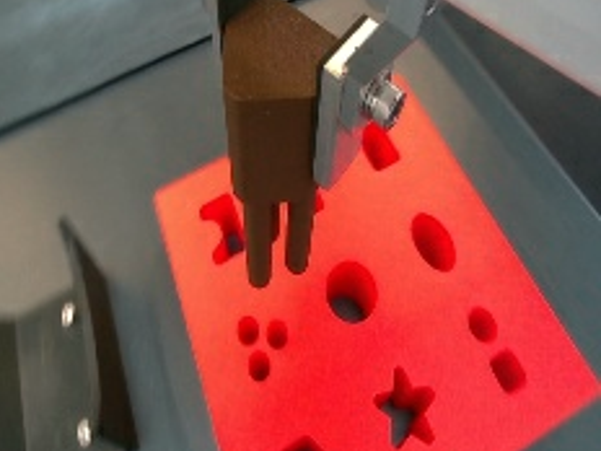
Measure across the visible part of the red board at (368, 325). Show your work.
Physical size ~ 23.0 cm
Endpoints: (203, 381), (527, 272)
Size in pixels = sqrt((527 - 203)**2 + (381 - 272)**2) = 342 px
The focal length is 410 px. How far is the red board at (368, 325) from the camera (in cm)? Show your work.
Distance from the camera = focal length * physical size / size in pixels = 410 * 23.0 / 342 = 27.6 cm
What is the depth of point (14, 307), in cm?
34.9
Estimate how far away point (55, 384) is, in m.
0.314
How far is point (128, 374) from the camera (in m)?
0.320
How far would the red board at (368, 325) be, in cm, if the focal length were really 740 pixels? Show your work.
Distance from the camera = focal length * physical size / size in pixels = 740 * 23.0 / 342 = 49.8 cm
